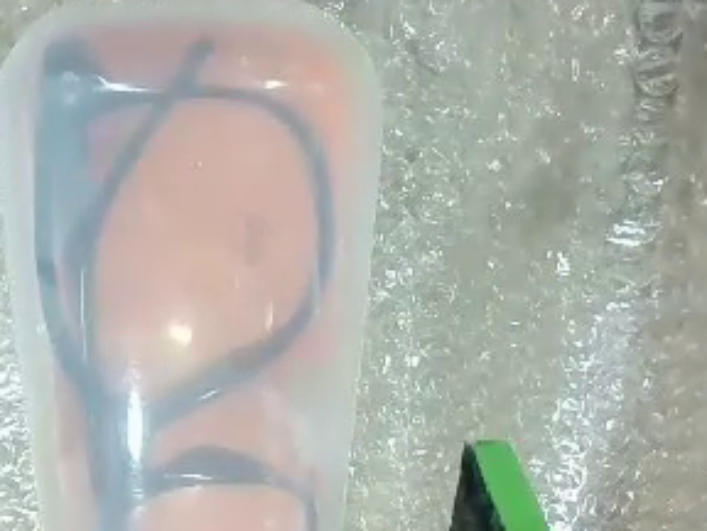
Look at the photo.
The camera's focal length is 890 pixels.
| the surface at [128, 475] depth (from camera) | 0.158m |
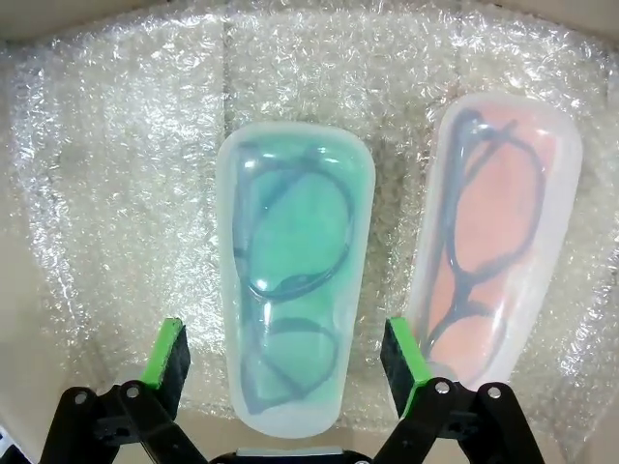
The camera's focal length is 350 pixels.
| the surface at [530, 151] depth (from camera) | 0.114m |
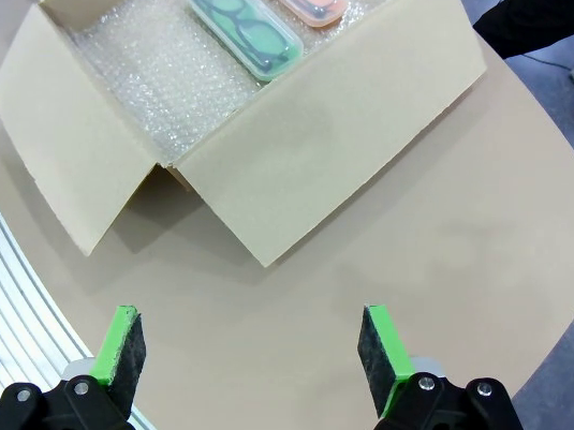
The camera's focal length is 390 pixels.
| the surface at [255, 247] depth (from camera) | 0.340m |
